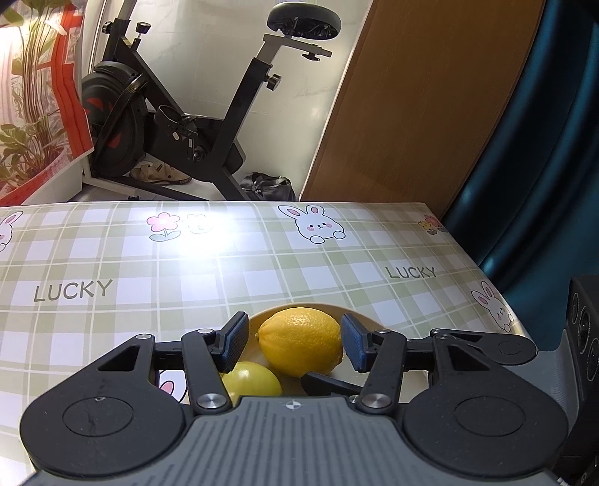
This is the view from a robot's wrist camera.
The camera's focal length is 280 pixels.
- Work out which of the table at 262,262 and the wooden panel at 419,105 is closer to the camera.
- Pretty sure it's the table.
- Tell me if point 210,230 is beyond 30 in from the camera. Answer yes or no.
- No.
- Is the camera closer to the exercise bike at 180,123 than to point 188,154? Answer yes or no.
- Yes.
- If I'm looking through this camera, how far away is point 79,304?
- Around 0.20 m.
